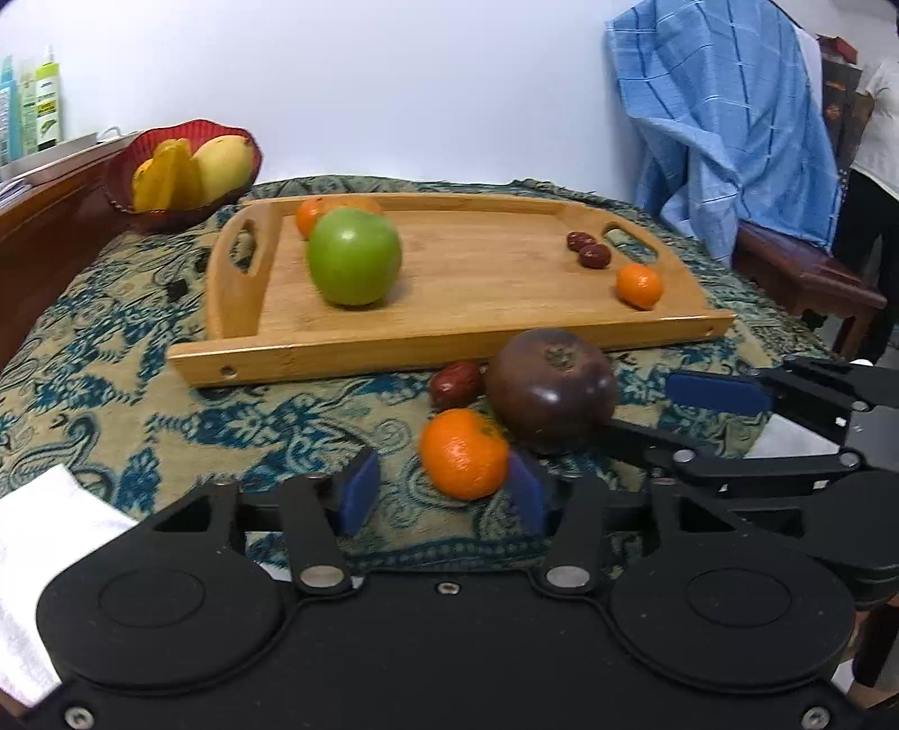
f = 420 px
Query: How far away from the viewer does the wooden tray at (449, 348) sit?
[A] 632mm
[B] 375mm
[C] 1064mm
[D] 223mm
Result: D
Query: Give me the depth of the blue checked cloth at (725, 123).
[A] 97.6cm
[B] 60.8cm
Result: B
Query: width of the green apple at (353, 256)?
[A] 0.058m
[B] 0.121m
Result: A
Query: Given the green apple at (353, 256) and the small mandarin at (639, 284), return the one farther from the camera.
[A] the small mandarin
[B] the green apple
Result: A
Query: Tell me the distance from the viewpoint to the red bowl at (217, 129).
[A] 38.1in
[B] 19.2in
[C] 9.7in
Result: B
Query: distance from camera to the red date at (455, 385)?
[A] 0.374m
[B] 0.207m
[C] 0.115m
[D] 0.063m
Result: B
